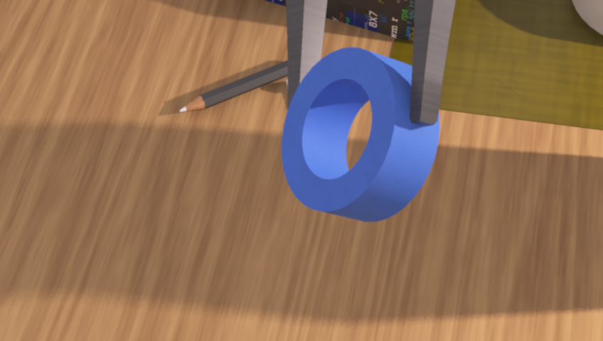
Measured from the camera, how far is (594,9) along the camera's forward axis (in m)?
0.947

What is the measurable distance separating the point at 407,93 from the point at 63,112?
1.678 feet

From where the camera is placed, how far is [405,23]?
94.5 cm

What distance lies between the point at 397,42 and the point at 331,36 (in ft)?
0.144

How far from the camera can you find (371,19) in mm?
955

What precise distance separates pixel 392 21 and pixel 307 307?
23.0 cm

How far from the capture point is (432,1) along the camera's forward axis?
43.6cm

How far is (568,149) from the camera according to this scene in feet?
2.918

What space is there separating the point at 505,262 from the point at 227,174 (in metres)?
0.176

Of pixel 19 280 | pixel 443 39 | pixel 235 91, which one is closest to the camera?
pixel 443 39

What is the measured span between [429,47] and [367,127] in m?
0.469

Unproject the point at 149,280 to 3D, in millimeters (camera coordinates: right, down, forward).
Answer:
(-86, 62, 824)

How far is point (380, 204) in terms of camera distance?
443mm

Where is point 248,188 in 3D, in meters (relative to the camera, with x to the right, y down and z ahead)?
(-0.032, 0.011, 0.870)

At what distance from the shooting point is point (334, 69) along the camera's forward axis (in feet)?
1.499

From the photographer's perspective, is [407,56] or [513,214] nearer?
[513,214]

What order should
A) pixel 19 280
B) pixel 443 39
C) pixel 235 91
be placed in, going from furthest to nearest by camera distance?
pixel 235 91
pixel 19 280
pixel 443 39

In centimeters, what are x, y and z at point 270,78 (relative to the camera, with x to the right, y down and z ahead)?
(-2.0, -5.9, 92.5)

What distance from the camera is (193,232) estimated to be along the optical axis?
847 millimetres

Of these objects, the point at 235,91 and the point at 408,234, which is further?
the point at 235,91

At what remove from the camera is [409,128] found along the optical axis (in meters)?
0.435

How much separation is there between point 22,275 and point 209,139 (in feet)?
0.484

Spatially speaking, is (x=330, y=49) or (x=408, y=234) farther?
(x=330, y=49)
